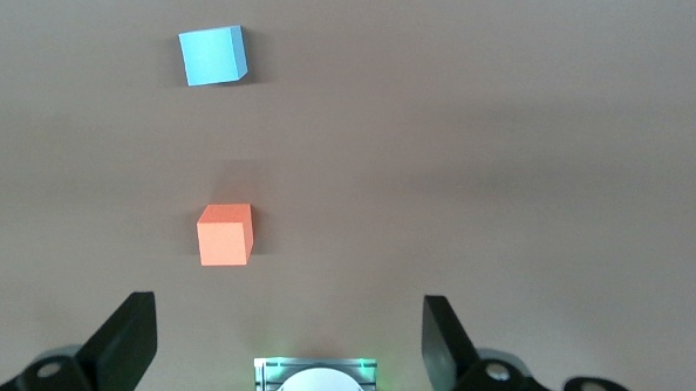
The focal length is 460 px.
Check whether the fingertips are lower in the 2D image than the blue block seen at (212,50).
yes
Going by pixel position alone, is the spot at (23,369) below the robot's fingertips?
yes
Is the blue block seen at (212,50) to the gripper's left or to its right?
left
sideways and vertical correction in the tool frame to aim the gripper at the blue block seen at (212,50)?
left 11.2 centimetres; up 11.9 centimetres
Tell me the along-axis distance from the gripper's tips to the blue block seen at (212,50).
37.0 centimetres
